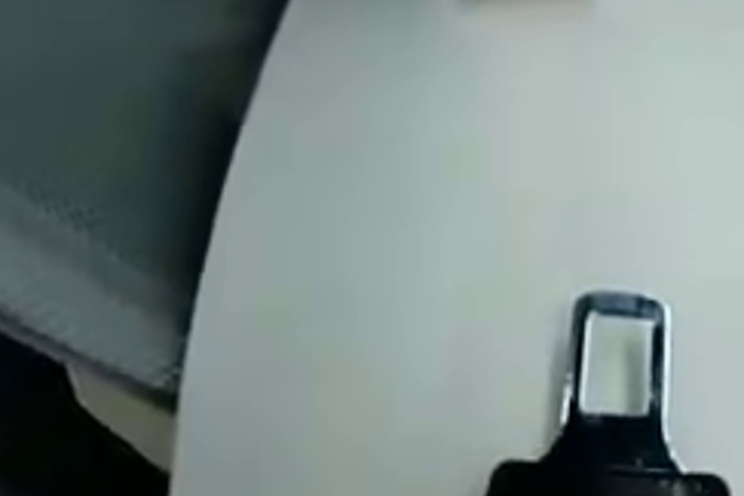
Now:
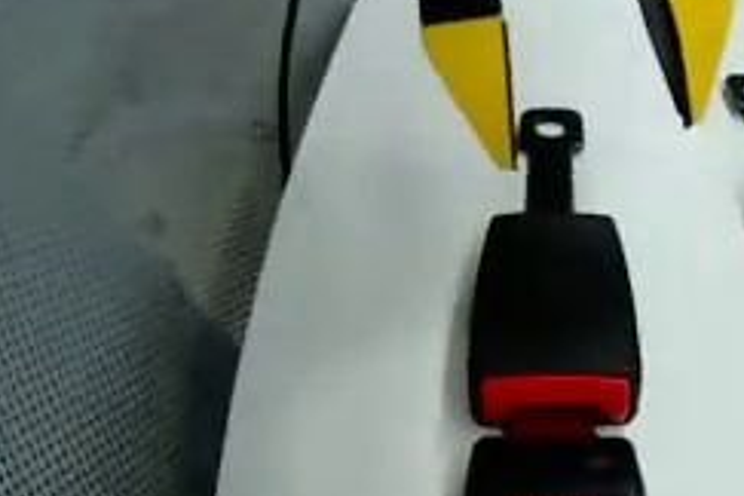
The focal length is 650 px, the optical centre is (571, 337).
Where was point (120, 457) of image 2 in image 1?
[188, 50]
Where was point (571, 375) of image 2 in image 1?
out of view
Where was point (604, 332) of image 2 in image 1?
out of view
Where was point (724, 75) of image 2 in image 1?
out of view
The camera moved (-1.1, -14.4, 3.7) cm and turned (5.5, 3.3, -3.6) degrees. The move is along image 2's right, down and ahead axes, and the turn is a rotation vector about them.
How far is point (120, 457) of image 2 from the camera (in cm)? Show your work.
Same point in image 1: (188, 50)
Lens distortion: too large to triangulate
Estimated depth ≈ 17.3 cm
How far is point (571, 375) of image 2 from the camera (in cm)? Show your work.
Same point in image 1: out of view, so can't triangulate
Estimated depth ≈ 17.8 cm
